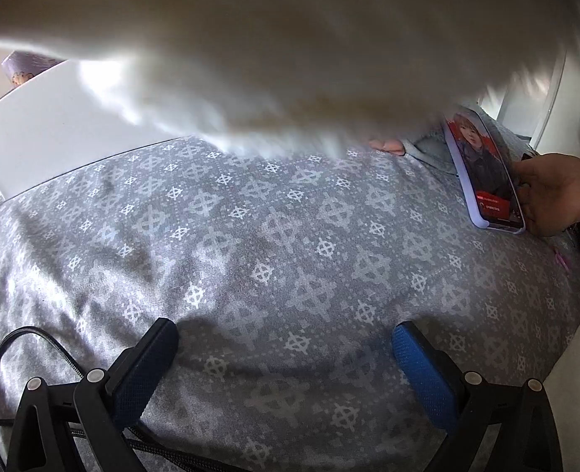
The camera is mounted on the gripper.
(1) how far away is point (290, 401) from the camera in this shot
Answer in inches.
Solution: 4.1 in
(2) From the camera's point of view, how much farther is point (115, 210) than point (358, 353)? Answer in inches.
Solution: 1.5 in
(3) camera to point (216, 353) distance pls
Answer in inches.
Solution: 4.4 in
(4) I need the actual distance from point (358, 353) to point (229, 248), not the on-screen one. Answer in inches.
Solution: 3.5 in
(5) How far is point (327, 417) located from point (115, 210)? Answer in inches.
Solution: 7.3 in
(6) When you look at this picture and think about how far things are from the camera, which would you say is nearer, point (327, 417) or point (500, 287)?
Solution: point (327, 417)
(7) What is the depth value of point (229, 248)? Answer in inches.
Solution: 5.6 in
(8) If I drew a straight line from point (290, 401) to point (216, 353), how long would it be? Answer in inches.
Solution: 1.7 in
